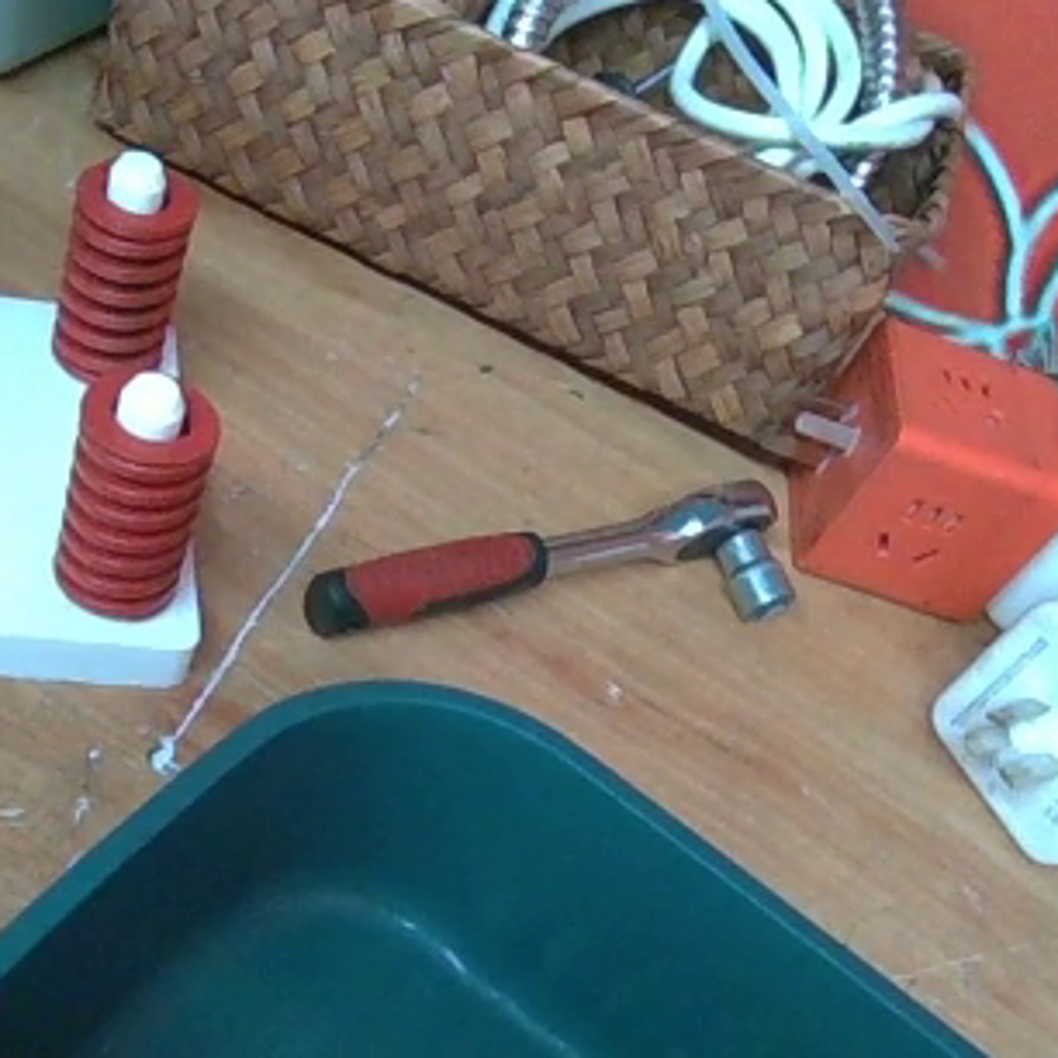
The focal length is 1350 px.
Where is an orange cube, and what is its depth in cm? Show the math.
Location: (914, 454)
Endpoints: (896, 599), (988, 357)
Apparent span = sqrt((988 - 896)^2 + (599 - 357)^2) = 259 px
Physical span ≈ 7.7 cm
Depth = focal length * physical span / apparent span = 1350 * 7.7 / 259 = 40.1 cm
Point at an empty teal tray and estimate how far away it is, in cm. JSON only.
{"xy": [29, 1014], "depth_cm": 22.1}
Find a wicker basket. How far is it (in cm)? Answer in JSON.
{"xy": [447, 129], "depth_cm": 39.8}
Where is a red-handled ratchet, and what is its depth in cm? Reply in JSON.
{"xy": [534, 568], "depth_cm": 35.9}
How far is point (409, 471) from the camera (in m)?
0.395
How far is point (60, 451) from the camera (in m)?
0.340
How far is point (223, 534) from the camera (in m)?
0.360
